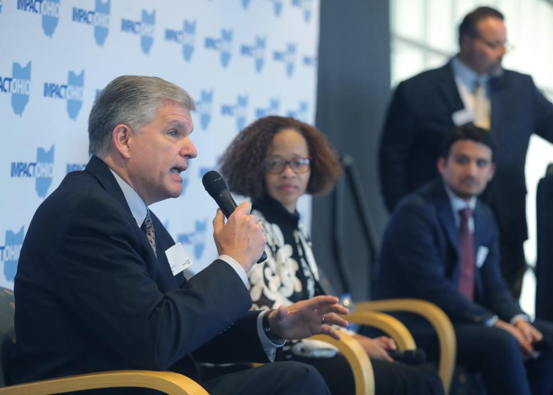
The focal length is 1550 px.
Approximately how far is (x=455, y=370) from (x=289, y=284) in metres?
1.33

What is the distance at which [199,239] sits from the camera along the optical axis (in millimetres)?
6508

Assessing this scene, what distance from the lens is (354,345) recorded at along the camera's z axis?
15.8 ft

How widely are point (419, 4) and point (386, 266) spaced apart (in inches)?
182

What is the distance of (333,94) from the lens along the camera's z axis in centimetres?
901

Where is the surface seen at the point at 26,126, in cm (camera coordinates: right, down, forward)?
(-79, -22, 489)

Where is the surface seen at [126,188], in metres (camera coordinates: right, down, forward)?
(-0.35, -0.02, 3.67)

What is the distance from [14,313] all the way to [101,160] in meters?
0.54

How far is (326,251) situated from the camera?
8.91 m

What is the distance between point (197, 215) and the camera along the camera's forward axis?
6.45 meters

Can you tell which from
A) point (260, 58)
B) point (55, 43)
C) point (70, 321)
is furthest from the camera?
point (260, 58)

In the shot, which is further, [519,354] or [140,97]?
[519,354]

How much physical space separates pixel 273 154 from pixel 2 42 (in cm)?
111

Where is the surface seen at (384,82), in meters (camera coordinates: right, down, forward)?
(0.68, -0.72, 9.77)

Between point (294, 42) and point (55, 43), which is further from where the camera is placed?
point (294, 42)

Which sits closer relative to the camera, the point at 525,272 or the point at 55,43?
the point at 55,43

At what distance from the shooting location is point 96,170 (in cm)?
363

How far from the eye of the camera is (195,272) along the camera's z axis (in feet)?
20.4

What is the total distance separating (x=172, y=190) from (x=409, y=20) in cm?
722

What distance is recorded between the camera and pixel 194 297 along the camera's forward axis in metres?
3.40

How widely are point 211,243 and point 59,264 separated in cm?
338

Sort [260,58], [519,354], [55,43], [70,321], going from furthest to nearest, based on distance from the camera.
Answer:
[260,58] > [519,354] > [55,43] > [70,321]

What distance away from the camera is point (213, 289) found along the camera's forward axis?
345cm
